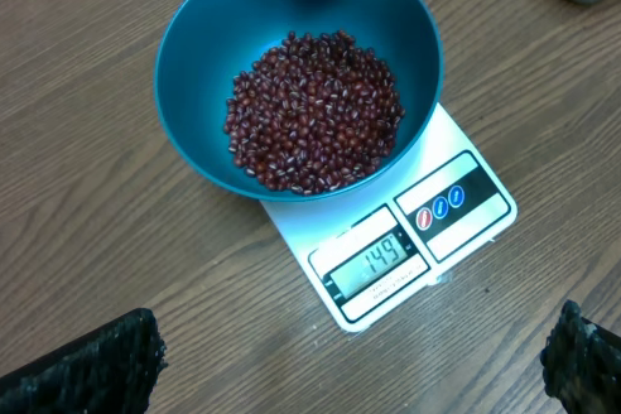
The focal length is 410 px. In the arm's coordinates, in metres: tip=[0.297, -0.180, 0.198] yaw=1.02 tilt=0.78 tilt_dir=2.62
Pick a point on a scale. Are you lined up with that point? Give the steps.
Scale: at (468, 232)
Spot straight below the gripper: (368, 327)
Error right in the image ≈ 0.071 m
Error up in the image ≈ 0.065 m
Image right, in the arm's axes = (cos(yaw), sin(yaw)) = (cos(1.02), sin(1.02)) = (0.523, 0.852)
Image up, in the arm's axes = (-sin(yaw), cos(yaw)) = (-0.852, 0.523)
Move = error right · image right + error up · image up = 0.071 · (0.523, 0.852) + 0.065 · (-0.852, 0.523) = (-0.018, 0.094) m
Goal = tip + move = (0.297, -0.180) + (-0.018, 0.094) = (0.279, -0.086) m
Length of the move = √((-0.018)² + 0.094²) = 0.096 m
Lined up (within 0.02 m)? 0.096 ≥ 0.02, so no
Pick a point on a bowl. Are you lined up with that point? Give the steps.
Bowl: at (189, 110)
Spot straight below the gripper: (368, 327)
Error right in the image ≈ -0.114 m
Error up in the image ≈ 0.131 m
Image right, in the arm's axes = (cos(yaw), sin(yaw)) = (cos(1.02), sin(1.02)) = (0.523, 0.852)
Image up, in the arm's axes = (-sin(yaw), cos(yaw)) = (-0.852, 0.523)
Move = error right · image right + error up · image up = -0.114 · (0.523, 0.852) + 0.131 · (-0.852, 0.523) = (-0.171, -0.029) m
Goal = tip + move = (0.297, -0.180) + (-0.171, -0.029) = (0.126, -0.209) m
Length of the move = √((-0.171)² + (-0.029)²) = 0.173 m
Lined up (within 0.02 m)? 0.173 ≥ 0.02, so no
